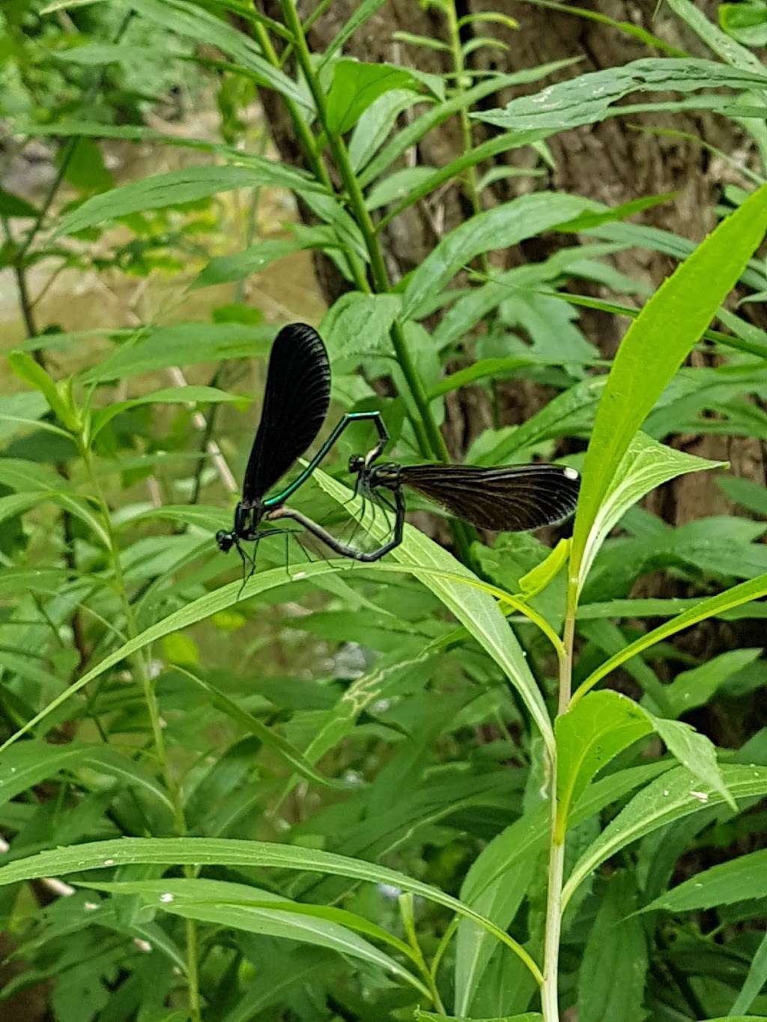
Between the mating damselfly pair near column 372, row 476 and the broad green leaf near column 262, row 916, what's the distance?
a: 79 mm
b: 347 mm
c: 38 mm
d: 165 mm
a: 79 mm
Is the spot at column 617, row 400 farther from the camera than the broad green leaf near column 262, row 916, or is it the other way around?
a: the broad green leaf near column 262, row 916
b: the spot at column 617, row 400
a: the broad green leaf near column 262, row 916
When you look at this picture and think about how far things are from the camera, which would you say is nearer, the mating damselfly pair near column 372, row 476 or the spot at column 52, row 862?
a: the mating damselfly pair near column 372, row 476
b: the spot at column 52, row 862
b: the spot at column 52, row 862
I need the actual distance from the spot at column 707, row 272 to the spot at column 473, row 487, not the on-screen one.
a: 81 mm
b: 18 mm
c: 38 mm
a: 81 mm
What's the straight distance from the spot at column 52, row 862 over to the spot at column 617, row 400?
a: 151 mm
b: 102 mm
b: 102 mm
